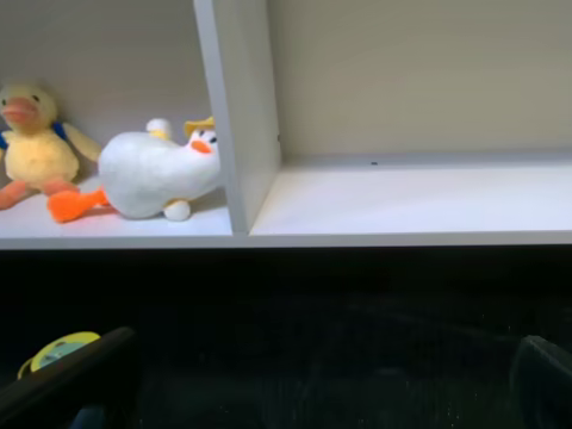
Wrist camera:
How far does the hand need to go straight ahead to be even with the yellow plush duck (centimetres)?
30.6
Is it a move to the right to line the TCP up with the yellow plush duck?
nope
